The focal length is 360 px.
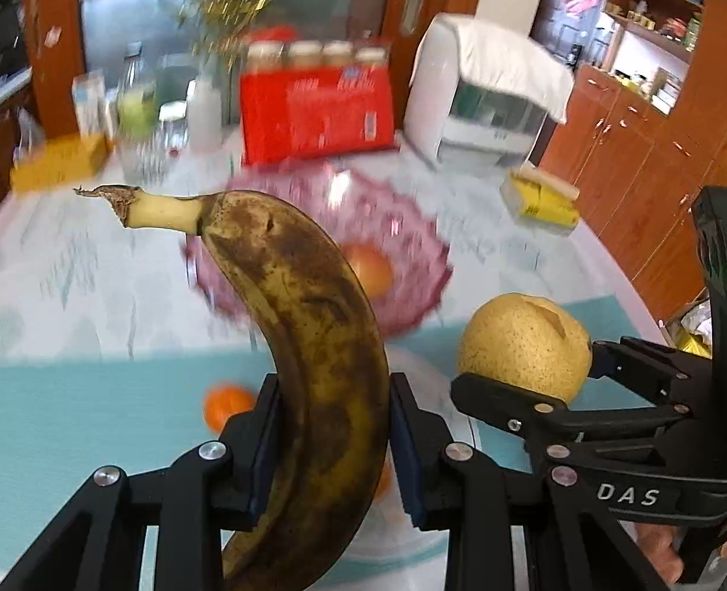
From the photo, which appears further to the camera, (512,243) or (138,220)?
(512,243)

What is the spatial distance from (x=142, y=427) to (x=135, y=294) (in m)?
0.157

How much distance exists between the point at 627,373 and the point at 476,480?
0.487ft

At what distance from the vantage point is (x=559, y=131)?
1922 millimetres

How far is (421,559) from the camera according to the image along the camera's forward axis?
0.235 meters

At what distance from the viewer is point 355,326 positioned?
10.1 centimetres

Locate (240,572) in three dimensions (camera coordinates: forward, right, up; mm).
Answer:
(78, -34, -83)

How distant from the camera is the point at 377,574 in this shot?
0.221m

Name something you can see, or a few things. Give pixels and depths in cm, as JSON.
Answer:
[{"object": "teal placemat", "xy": [59, 423], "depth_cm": 22.6}, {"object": "brown-spotted banana", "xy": [308, 365], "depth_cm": 9.6}]

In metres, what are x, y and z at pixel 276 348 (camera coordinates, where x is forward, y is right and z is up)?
(0.098, -0.024, -0.015)

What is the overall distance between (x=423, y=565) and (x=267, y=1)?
83.7cm

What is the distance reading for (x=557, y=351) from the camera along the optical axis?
0.457ft

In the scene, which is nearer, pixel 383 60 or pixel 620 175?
pixel 383 60

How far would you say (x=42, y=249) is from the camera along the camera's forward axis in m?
0.342

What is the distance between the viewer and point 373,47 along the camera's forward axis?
534mm

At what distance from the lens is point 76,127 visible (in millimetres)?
494

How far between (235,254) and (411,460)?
0.235 ft
